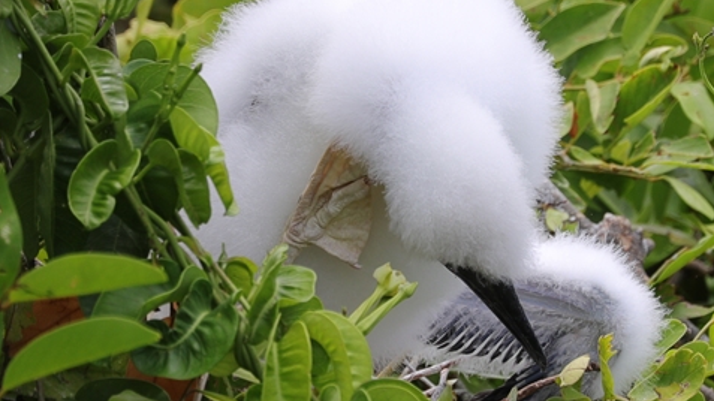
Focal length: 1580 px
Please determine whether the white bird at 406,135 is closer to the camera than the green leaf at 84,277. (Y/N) N
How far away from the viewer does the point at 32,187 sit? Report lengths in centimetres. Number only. 82.8
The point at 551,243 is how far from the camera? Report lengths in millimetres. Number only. 1179
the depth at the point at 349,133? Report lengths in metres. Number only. 0.975
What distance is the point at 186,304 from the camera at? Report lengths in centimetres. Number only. 77.5
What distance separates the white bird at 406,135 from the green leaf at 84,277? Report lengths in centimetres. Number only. 29.6
